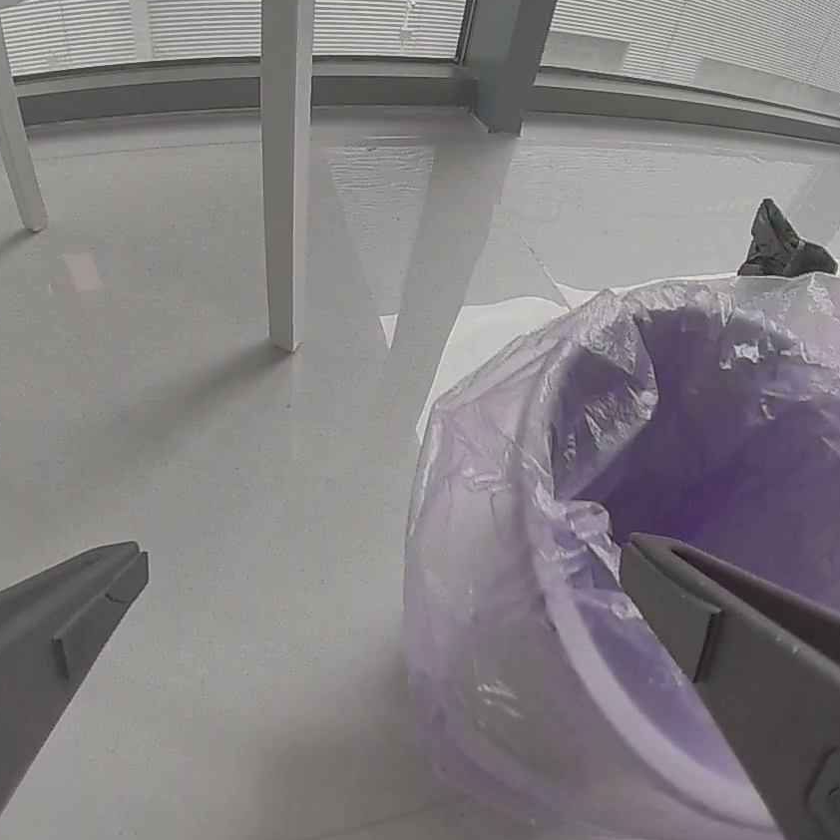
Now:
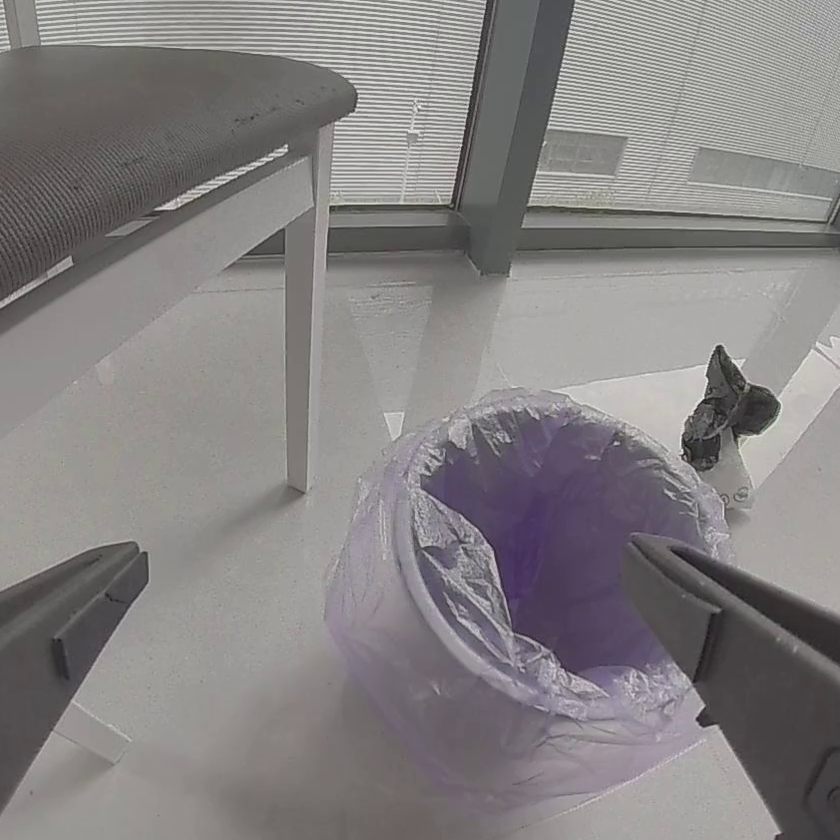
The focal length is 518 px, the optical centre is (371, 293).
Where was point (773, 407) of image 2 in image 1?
[827, 267]
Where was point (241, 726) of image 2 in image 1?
[216, 638]
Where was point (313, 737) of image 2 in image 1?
[305, 650]
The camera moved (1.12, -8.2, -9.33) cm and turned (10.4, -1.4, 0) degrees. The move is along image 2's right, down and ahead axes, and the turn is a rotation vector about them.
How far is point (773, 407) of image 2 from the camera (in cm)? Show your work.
In image 1: (827, 267)
Lens distortion: too large to triangulate
Depth ≈ 51.7 cm
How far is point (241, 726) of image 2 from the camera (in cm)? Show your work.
In image 1: (216, 638)
Lens distortion: too large to triangulate
Depth ≈ 35.8 cm
